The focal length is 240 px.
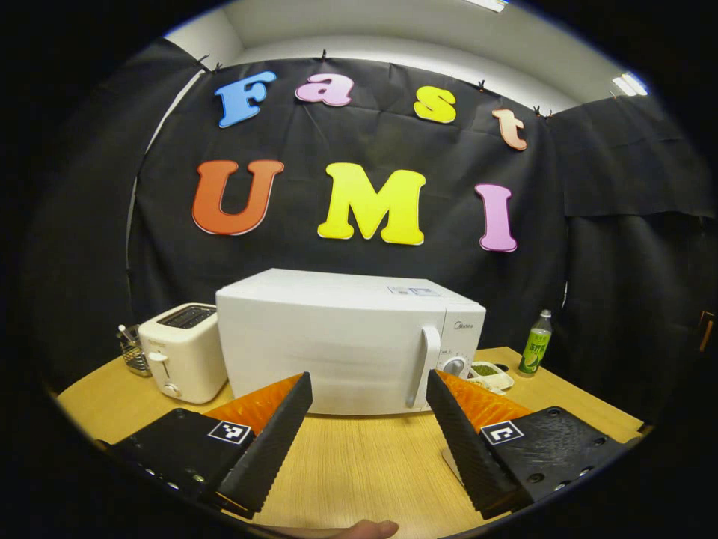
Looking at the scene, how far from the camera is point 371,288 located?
0.41 meters

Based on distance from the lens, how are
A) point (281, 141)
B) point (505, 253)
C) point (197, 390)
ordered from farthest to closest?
1. point (505, 253)
2. point (281, 141)
3. point (197, 390)

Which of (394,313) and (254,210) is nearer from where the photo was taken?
(394,313)

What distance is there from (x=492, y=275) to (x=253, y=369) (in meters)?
0.79

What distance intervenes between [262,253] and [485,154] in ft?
2.91

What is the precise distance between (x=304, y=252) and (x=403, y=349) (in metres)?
0.48

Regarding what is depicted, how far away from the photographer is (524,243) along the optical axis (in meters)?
0.75

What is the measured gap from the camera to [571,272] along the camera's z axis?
70.5cm

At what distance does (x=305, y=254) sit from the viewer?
2.273 feet

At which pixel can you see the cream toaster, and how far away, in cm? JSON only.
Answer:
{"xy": [185, 350], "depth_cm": 25.7}

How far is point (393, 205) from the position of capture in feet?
2.35

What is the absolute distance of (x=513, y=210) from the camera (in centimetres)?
73.8

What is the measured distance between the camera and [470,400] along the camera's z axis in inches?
3.86

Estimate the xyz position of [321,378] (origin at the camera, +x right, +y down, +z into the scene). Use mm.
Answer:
(-55, 174, 304)

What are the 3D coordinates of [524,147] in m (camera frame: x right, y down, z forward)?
(0.711, -0.619, 0.727)

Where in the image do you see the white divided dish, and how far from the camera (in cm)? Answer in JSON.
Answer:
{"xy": [491, 373], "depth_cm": 46.2}

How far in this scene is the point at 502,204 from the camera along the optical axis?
2.395 feet

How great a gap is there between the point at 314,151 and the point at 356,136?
15.2 cm

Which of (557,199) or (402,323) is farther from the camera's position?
(557,199)

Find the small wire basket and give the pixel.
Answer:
(134, 359)

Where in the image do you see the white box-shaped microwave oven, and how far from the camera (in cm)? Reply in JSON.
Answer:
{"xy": [346, 341], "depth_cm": 29.7}
